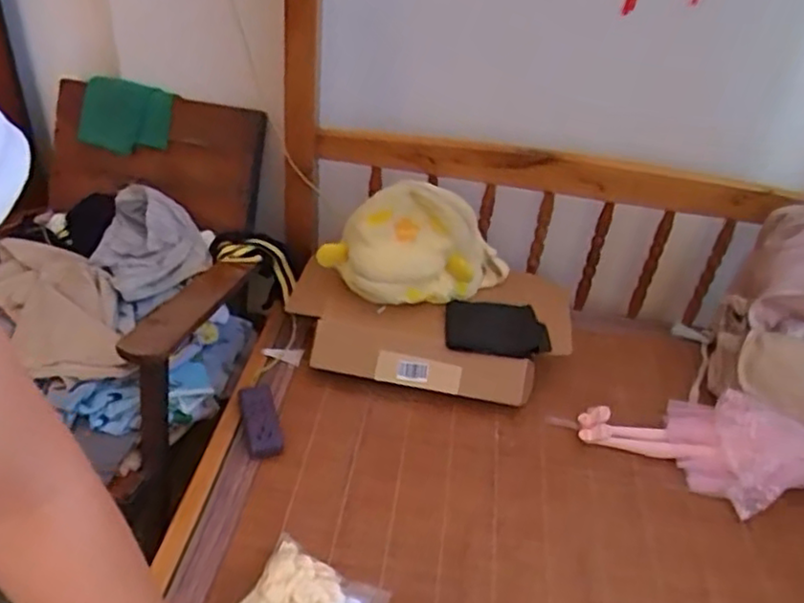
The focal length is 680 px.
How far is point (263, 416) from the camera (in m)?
1.050
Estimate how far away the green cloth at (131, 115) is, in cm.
136.0
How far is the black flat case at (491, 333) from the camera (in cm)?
117.4
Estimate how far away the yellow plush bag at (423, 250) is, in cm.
119.9
